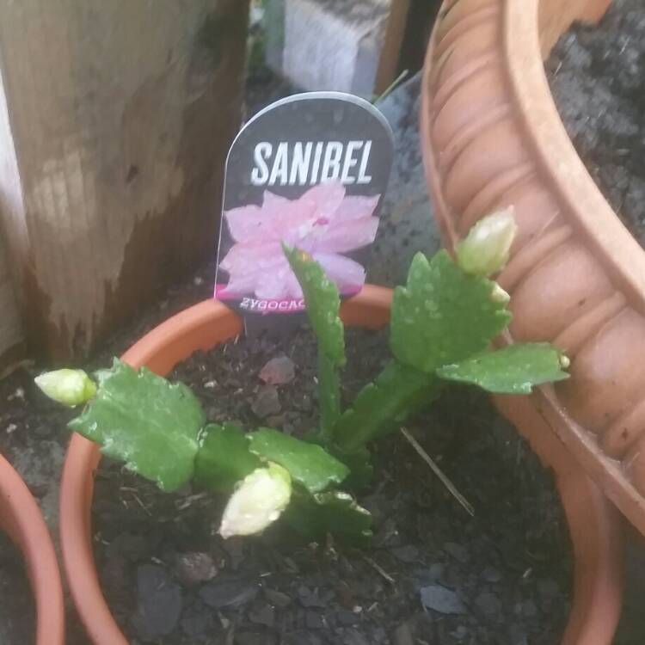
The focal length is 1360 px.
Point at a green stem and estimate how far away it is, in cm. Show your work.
Location: (384, 405)
Opposite edges: (335, 443), (426, 374)
Apparent size = √((426 − 335)² + (443 − 374)²) = 114 px
Real size ≈ 3.2 cm
Distance = focal length × real size / apparent size = 1360 × 3.2 / 114 = 38.2 cm
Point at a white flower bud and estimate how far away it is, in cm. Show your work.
Location: (257, 501)
Opposite edges: (223, 537), (286, 470)
Apparent size = √((286 − 223)² + (537 − 470)²) = 92 px
Real size ≈ 2.1 cm
Distance = focal length × real size / apparent size = 1360 × 2.1 / 92 = 31.0 cm
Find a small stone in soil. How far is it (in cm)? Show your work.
Location: (228, 593)
Opposite edges: (199, 595), (256, 591)
Apparent size = √((256 − 199)² + (595 − 591)²) = 57 px
Real size ≈ 1.8 cm
Distance = focal length × real size / apparent size = 1360 × 1.8 / 57 = 42.9 cm
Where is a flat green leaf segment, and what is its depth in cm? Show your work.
Location: (322, 329)
Opposite edges: (307, 254), (328, 436)
Apparent size = √((328 − 307)² + (436 − 254)²) = 183 px
Real size ≈ 4.9 cm
Distance = focal length × real size / apparent size = 1360 × 4.9 / 183 = 36.4 cm
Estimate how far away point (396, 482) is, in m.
0.455
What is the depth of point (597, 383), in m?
0.336
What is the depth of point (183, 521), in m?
0.441
